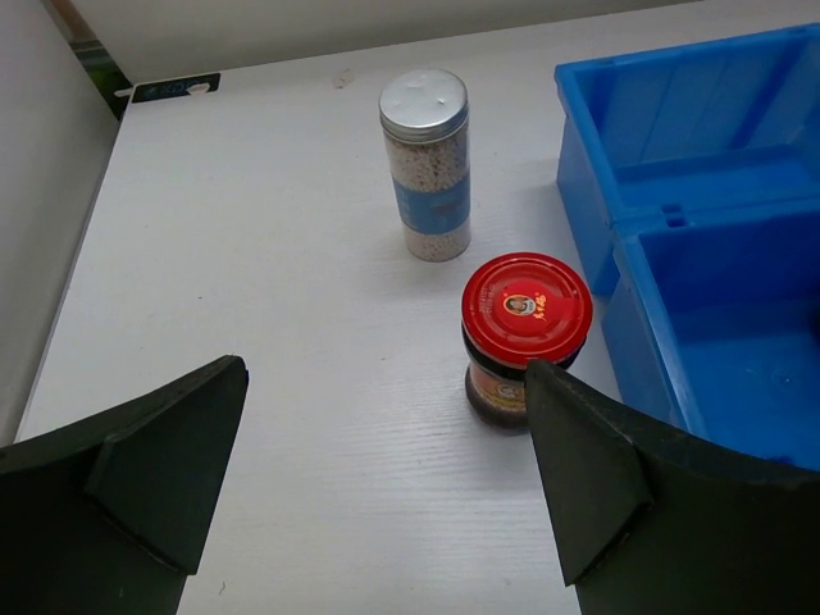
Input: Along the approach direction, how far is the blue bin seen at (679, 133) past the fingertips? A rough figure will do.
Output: about 12in
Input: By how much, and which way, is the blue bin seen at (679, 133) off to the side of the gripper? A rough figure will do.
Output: right: 10in
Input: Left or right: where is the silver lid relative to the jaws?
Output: right
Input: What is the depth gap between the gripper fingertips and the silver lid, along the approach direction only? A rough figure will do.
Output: about 9in
